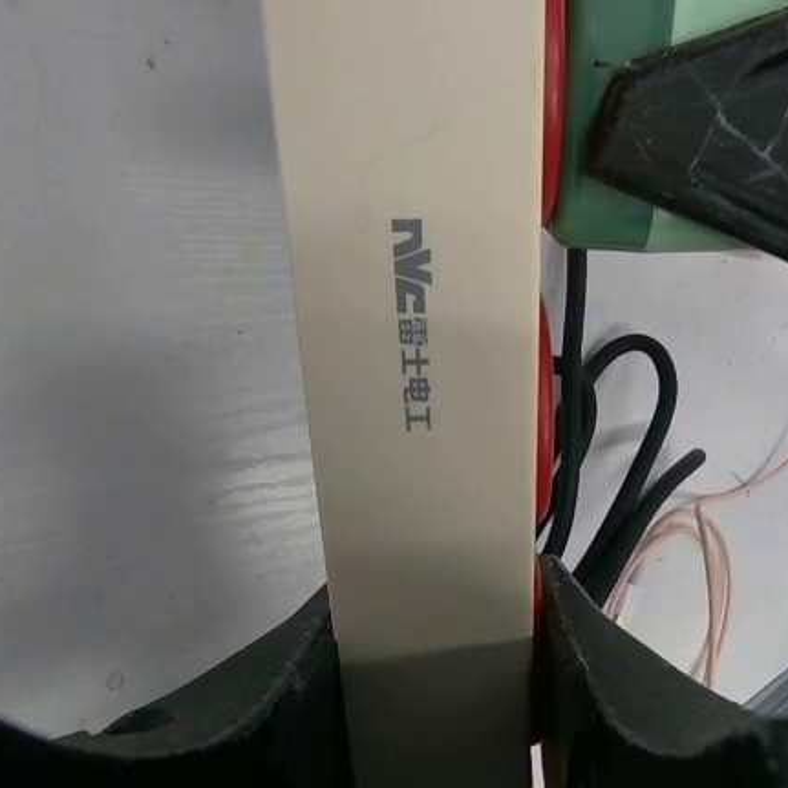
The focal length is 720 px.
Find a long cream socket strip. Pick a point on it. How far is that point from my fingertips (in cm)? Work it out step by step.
Where the fingertips would meet: pixel (458, 562), depth ~ 14.8 cm
Long cream socket strip: pixel (406, 99), depth ~ 7.2 cm
Forward = object depth - fingertip depth = 7.2 - 14.8 = -7.6 cm
Right of the fingertips ~ -0.1 cm
Down from the fingertips ~ -6.0 cm
Total distance = sqrt(forward**2 + right**2 + down**2) = sqrt((-7.6)**2 + (-0.1)**2 + (-6.0)**2) = 9.7 cm
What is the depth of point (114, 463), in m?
0.164
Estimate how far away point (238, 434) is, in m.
0.184
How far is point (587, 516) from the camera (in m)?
0.287
